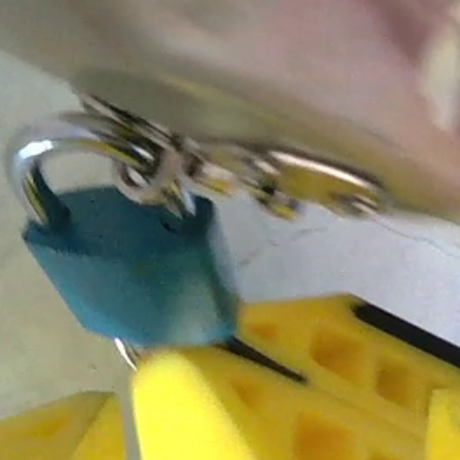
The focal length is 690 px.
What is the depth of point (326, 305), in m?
0.13
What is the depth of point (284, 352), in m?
0.12
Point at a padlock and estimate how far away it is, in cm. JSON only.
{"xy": [142, 274], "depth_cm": 8.3}
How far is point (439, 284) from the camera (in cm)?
26.9
